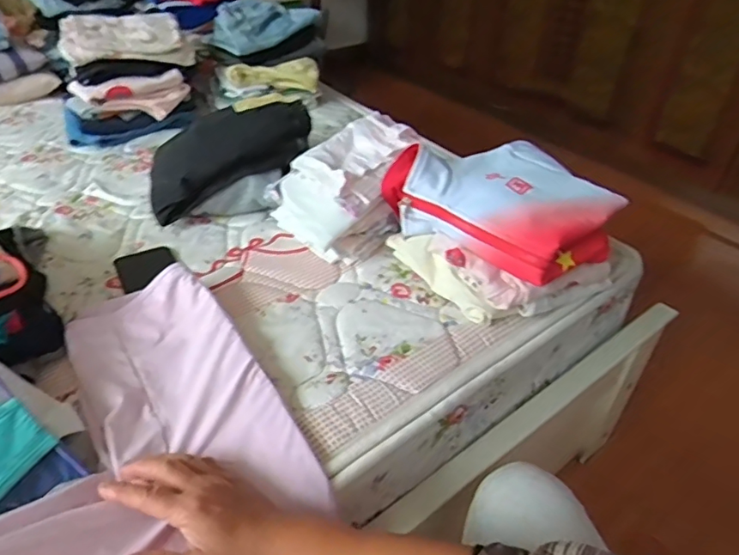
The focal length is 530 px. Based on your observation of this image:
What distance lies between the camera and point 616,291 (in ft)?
2.893

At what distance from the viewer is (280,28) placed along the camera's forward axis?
48.34 inches

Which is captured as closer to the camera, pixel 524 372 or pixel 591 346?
pixel 524 372

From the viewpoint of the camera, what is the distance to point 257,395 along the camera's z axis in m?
0.575

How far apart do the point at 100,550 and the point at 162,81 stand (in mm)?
928

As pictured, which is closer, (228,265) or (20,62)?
(228,265)

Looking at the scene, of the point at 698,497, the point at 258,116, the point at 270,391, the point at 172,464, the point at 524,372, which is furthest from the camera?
the point at 698,497

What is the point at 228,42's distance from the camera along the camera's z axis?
1183 mm

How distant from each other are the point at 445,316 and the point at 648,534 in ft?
2.701

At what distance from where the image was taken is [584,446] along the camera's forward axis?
3.899 ft

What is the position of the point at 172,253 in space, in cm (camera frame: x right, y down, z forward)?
(-29.0, -3.5, 78.5)

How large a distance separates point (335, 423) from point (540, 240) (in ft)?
1.136

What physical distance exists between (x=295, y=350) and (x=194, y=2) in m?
0.992

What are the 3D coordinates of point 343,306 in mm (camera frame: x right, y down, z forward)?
(-35, 39, 729)

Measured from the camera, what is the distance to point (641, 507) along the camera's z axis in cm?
116.6

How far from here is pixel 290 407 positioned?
1.951 feet

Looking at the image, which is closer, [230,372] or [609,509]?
[230,372]

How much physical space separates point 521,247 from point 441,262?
12.4cm

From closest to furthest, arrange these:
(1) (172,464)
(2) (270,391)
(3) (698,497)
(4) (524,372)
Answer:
1. (1) (172,464)
2. (2) (270,391)
3. (4) (524,372)
4. (3) (698,497)

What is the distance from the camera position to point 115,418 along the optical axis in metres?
0.532

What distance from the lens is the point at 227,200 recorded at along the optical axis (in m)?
0.854

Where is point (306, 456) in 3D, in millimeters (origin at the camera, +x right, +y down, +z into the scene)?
(-62, 176, 526)

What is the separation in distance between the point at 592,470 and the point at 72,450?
1.079 m
